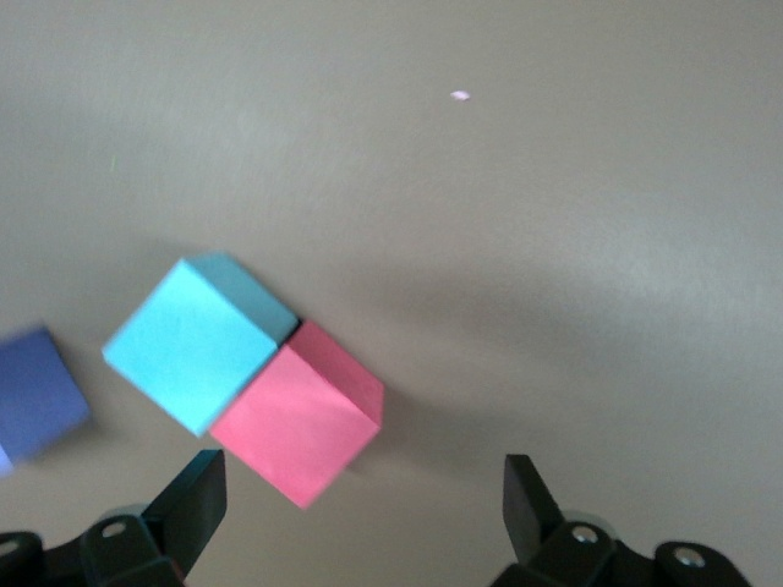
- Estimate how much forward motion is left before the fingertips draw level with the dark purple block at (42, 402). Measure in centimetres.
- The dark purple block at (42, 402): 9.1 centimetres.
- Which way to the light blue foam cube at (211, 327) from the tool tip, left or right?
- Left, that's it.
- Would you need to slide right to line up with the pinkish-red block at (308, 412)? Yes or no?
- No.
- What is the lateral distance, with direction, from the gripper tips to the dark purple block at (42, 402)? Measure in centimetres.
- 18.2 centimetres left to line up with the dark purple block at (42, 402).
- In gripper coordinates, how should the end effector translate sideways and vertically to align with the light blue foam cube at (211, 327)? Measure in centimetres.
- To line the gripper up with the light blue foam cube at (211, 327) in its own frame, it should move 7.5 centimetres left and 4.4 centimetres up.
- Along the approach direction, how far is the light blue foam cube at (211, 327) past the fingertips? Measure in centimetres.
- Looks like 6.0 centimetres.
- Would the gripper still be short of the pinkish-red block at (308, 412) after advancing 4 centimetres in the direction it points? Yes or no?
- Yes.
